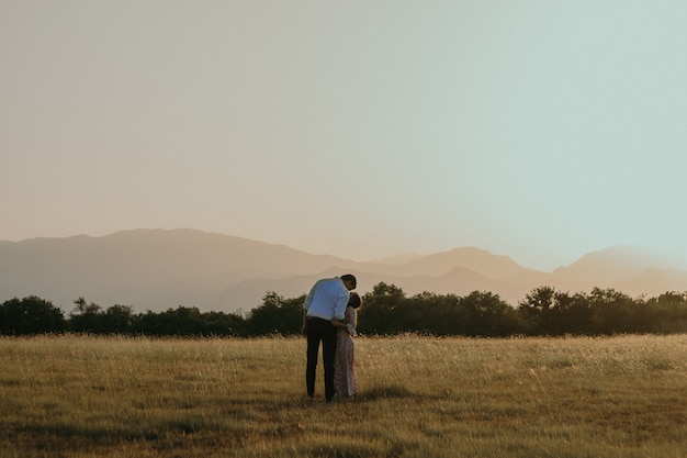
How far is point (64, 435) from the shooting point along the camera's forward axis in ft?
35.0

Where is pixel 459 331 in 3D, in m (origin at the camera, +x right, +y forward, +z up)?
(8.17, 55.38, -7.20)

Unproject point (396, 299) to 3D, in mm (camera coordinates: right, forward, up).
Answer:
(3944, 58156, -5205)

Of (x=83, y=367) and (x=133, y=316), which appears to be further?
(x=133, y=316)

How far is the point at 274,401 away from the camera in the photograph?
1421cm

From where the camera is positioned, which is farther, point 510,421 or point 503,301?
point 503,301

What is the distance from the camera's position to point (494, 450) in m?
9.29

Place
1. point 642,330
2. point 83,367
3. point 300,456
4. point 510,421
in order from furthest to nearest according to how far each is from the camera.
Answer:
1. point 642,330
2. point 83,367
3. point 510,421
4. point 300,456

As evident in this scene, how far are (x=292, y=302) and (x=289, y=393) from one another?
1699 inches

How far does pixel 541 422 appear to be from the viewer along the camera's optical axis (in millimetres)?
11695

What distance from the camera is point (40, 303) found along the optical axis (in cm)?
5434

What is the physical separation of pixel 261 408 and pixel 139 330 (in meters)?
43.8

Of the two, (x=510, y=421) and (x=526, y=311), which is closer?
(x=510, y=421)

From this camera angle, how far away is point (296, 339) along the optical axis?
3444 centimetres

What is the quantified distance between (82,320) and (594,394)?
46005 millimetres

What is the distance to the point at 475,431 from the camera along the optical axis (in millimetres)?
10812

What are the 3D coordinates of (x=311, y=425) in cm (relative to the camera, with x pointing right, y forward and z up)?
(-47, 1128, -282)

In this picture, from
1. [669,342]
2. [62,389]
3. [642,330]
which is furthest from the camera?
[642,330]

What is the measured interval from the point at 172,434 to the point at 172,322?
4716cm

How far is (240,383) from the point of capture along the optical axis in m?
16.8

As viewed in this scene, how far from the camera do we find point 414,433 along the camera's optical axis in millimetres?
10516

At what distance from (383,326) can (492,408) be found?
141 feet

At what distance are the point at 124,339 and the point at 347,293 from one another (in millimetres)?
19603
